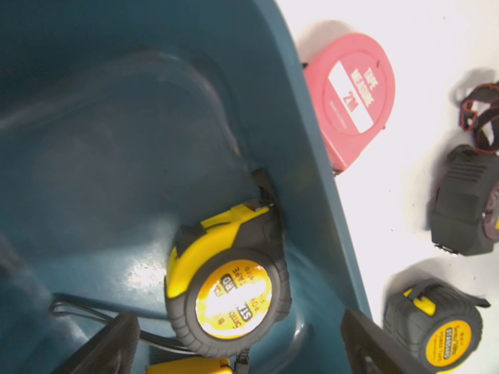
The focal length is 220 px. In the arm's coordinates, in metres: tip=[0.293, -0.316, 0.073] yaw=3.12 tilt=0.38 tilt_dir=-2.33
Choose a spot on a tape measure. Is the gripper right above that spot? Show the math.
Tape measure: at (226, 278)
Going straight down, the gripper lands at: (212, 279)
Gap right in the picture ≈ 0.008 m
Gap up in the picture ≈ 0.000 m
Picture right, in the arm's axes = (cos(yaw), sin(yaw)) = (cos(3.12), sin(3.12)) = (-1.000, 0.022)
Picture up, in the arm's axes = (-sin(yaw), cos(yaw)) = (-0.022, -1.000)
Move = gap right × picture right + gap up × picture up = 0.008 × (-1.000, 0.022) + 0.000 × (-0.022, -1.000) = (-0.008, 0.000) m
Goal = tip + move = (0.293, -0.316) + (-0.008, 0.000) = (0.285, -0.316) m
Distance to move = √((-0.008)² + 0.000²) = 0.008 m
Lined up (within 0.02 m)? 0.008 < 0.02, so yes
